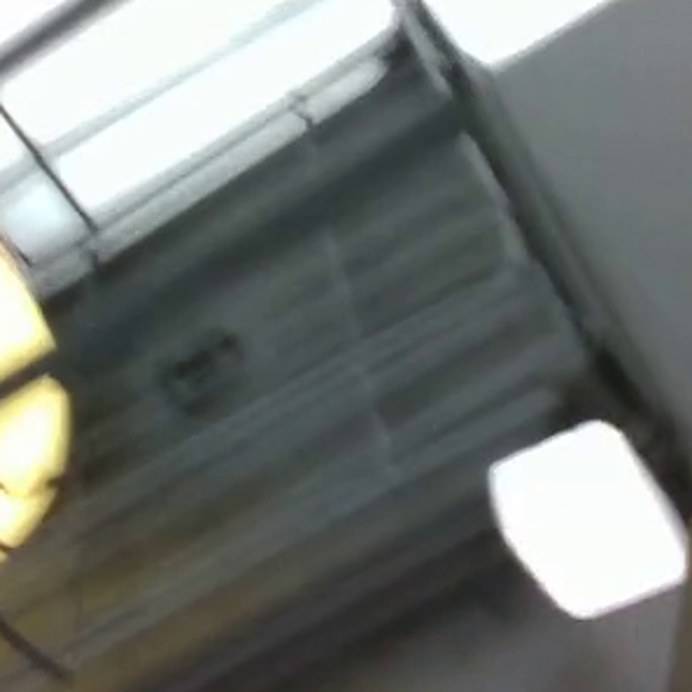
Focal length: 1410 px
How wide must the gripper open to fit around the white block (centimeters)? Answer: About 4.4cm.
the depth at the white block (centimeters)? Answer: About 39.3cm.
